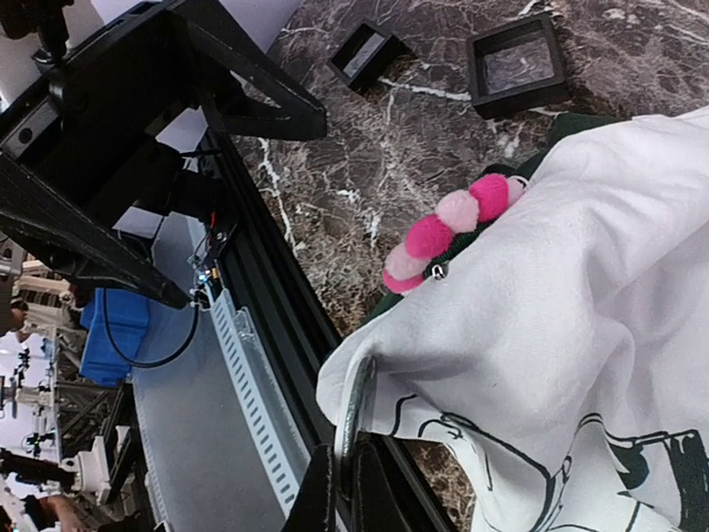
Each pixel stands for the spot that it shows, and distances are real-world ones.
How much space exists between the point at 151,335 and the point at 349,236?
0.506m

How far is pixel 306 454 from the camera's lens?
0.984 feet

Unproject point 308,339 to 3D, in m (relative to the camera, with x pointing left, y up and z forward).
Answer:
(0.032, -0.064, 0.329)

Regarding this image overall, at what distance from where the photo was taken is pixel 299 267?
1.203 ft

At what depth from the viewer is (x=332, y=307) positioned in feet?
1.040

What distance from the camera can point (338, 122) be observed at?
36.5 cm

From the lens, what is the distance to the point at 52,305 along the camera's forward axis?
1153mm

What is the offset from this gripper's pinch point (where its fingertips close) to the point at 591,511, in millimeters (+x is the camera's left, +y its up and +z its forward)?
(-105, -52, 21)

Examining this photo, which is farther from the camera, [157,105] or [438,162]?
[438,162]

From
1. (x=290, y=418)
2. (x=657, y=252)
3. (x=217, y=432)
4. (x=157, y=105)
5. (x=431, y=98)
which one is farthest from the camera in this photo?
(x=217, y=432)

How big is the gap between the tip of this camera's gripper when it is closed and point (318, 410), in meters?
0.218

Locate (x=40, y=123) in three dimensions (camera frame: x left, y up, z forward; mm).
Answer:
(111, 52, 101)

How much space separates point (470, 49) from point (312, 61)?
0.833ft

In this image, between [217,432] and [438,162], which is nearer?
[438,162]

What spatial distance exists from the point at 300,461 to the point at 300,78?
43.7 centimetres

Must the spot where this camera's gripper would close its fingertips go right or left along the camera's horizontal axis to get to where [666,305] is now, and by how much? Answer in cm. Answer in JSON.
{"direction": "right", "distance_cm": 12.9}

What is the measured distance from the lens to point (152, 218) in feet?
2.357

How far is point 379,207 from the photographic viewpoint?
0.994 ft

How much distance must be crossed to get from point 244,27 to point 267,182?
31.7cm

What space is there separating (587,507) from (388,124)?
0.309 metres

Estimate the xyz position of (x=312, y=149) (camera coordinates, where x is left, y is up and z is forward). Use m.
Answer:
(0.033, 0.124, 0.388)

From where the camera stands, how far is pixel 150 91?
133mm

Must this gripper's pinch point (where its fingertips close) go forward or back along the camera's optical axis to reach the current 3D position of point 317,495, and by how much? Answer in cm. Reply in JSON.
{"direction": "back", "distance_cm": 2.6}

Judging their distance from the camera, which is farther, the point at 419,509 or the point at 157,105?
the point at 419,509

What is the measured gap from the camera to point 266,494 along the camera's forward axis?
1.068ft

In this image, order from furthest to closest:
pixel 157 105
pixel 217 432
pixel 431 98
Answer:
pixel 217 432 > pixel 431 98 > pixel 157 105

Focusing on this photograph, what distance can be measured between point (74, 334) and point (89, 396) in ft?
1.874
